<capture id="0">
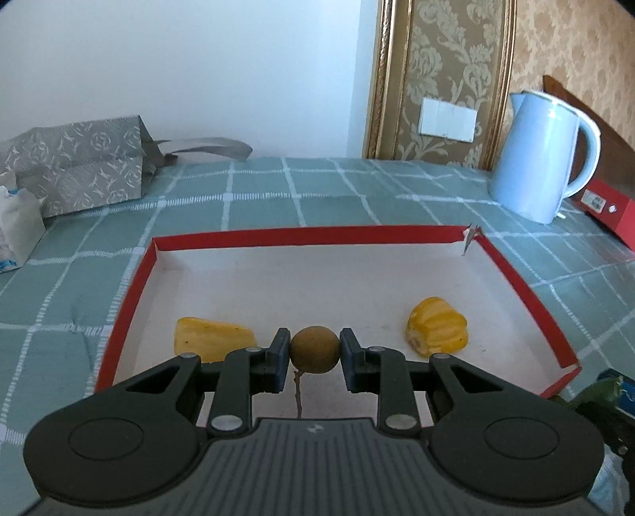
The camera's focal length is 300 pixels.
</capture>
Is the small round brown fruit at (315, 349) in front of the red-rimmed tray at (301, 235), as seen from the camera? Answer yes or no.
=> Yes
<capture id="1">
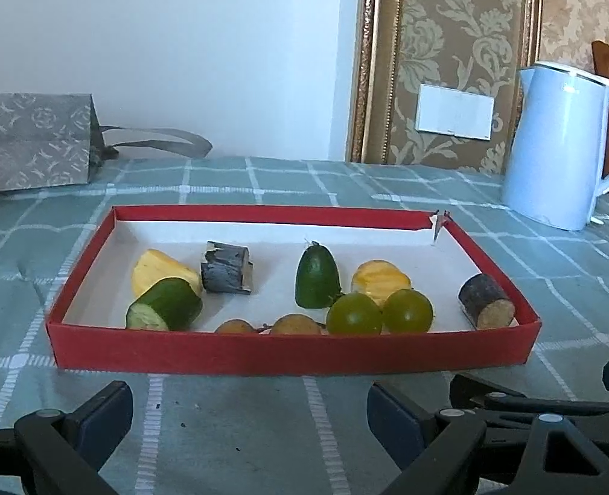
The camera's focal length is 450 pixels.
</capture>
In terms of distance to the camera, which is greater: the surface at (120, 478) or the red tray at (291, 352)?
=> The red tray at (291, 352) is more distant.
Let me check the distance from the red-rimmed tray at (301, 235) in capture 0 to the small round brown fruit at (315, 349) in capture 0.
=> About 15.1 cm.
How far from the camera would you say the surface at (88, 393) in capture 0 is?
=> Estimated at 14.2 cm.
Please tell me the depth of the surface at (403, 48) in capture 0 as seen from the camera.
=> Estimated at 48.5 cm.
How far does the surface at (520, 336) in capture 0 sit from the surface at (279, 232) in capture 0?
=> 23.5 cm or so.
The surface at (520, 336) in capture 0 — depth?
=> Looks like 20.9 cm.
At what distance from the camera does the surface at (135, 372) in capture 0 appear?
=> Somewhere near 16.2 cm.
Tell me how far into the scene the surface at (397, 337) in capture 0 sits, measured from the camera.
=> It's 20.9 cm away.
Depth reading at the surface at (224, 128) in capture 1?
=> Close to 83.4 cm.
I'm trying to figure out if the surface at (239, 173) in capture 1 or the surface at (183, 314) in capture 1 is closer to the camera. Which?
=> The surface at (183, 314) in capture 1 sits closer.
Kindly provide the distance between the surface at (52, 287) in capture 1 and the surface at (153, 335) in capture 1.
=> Estimated: 14.3 cm.
